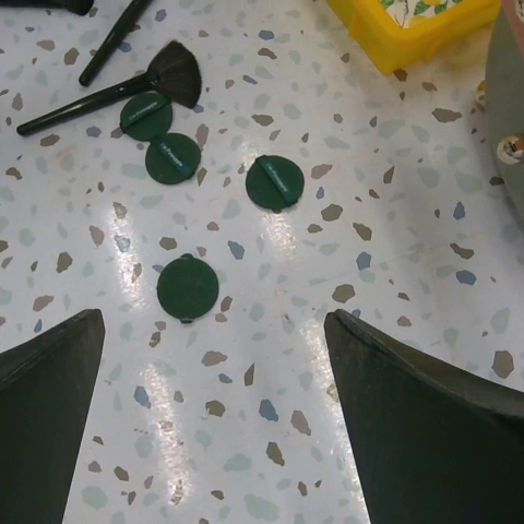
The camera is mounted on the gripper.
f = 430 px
The thin dark brush at pixel (x=177, y=70) has a width of 56 millimetres.
Measured from the camera, the thin dark brush at pixel (x=177, y=70) is 412 millimetres away.
